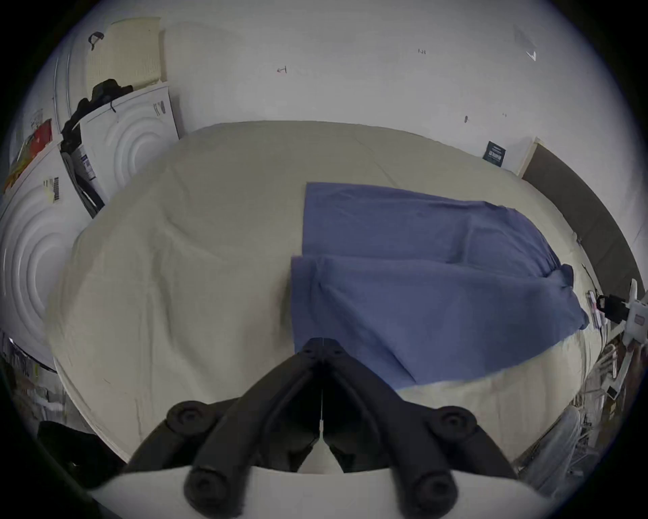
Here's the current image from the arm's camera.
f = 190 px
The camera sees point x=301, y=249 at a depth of 9.1 inches.
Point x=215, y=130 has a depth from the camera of 25.3 inches.
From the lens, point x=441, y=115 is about 26.7 inches away.
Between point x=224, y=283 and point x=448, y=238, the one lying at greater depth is point x=448, y=238.
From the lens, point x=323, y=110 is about 29.5 inches away.
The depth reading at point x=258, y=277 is 8.0 inches.
